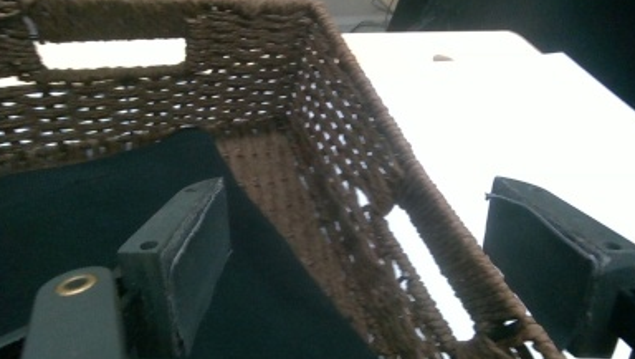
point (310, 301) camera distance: 9 inches.
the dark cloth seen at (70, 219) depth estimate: 9 inches.
